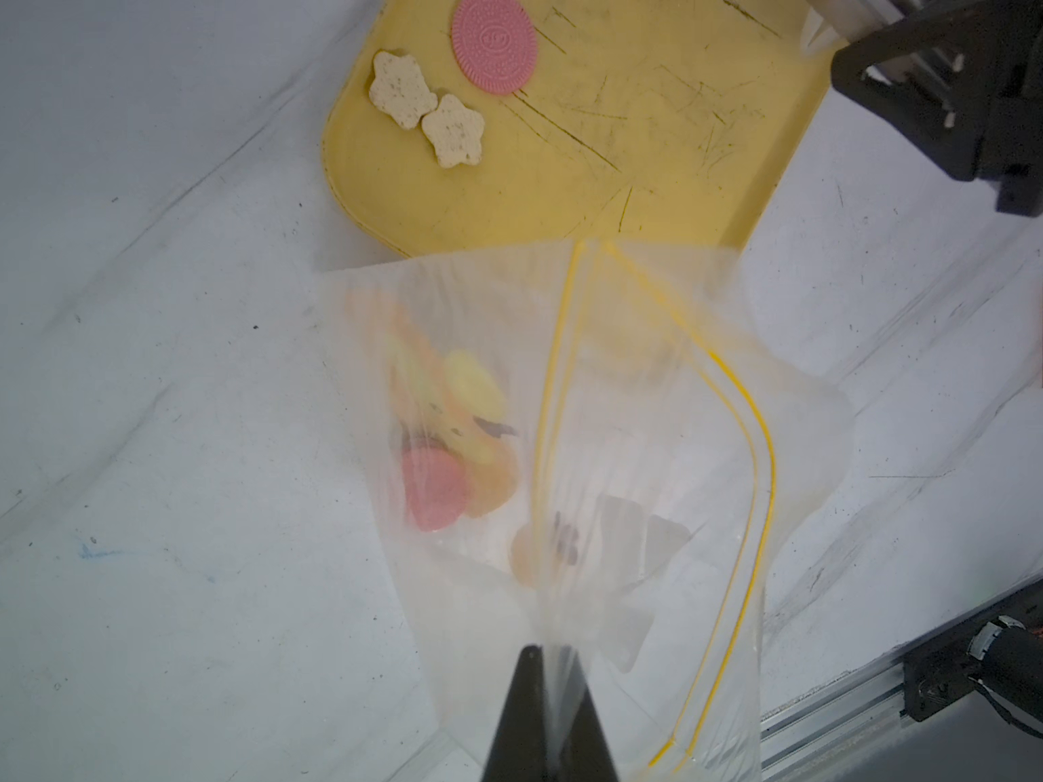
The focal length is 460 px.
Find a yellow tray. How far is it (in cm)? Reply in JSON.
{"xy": [642, 142], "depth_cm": 25.7}
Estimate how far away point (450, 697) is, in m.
0.286
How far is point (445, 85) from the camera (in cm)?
22.2
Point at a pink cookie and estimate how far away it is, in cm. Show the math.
Position in the image: (493, 35)
Opposite edges: (453, 47), (536, 47)
Apparent span = 536 - 453 = 83 px
Real span ~ 4.2 cm
Distance from the camera = focal length * real span / apparent span = 460 * 4.2 / 83 = 23.3 cm
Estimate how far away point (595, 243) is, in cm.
25.9
